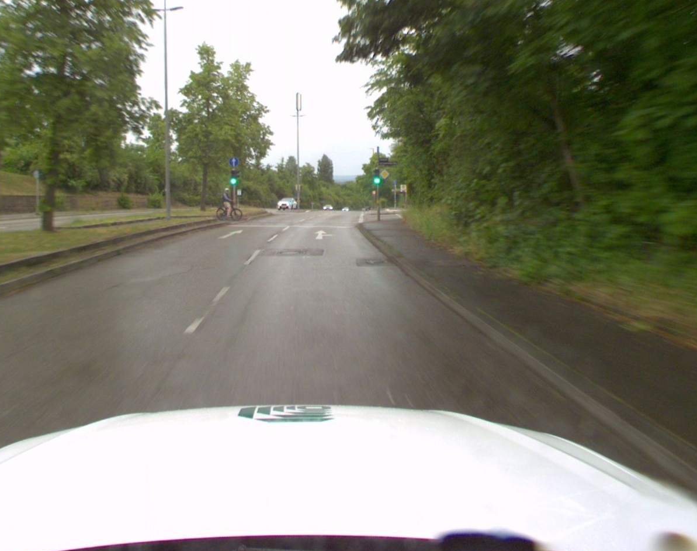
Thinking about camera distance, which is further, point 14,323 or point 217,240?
point 217,240

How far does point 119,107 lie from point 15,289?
7.61 meters

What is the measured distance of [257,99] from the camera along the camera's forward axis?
42536mm

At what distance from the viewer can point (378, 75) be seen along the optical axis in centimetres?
2250

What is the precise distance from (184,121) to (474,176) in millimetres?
24933

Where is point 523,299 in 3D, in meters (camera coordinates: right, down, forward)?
(2.06, 0.24, 7.32)

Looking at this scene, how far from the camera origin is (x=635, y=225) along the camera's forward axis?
8.40m

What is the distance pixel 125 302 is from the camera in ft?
25.1

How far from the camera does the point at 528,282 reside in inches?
325

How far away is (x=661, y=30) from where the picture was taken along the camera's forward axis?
20.9 feet

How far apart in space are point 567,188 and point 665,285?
522 cm

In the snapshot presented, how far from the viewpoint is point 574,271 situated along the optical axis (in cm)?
776

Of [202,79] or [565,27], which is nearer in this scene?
[565,27]

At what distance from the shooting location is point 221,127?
3344 cm

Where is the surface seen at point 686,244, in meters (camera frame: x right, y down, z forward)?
(3.96, -0.43, 7.35)

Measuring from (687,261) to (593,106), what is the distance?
5238 mm

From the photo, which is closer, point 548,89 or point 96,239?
point 548,89

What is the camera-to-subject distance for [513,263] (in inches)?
382

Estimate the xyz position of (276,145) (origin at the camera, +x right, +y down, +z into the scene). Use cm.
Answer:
(-565, -980, 4198)

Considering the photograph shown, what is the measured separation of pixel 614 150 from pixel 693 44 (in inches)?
64.4

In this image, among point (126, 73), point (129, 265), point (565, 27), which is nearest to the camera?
point (565, 27)

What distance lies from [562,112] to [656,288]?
18.0 ft

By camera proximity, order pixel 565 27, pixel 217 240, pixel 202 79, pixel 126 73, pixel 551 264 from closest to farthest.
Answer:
pixel 565 27
pixel 551 264
pixel 126 73
pixel 217 240
pixel 202 79
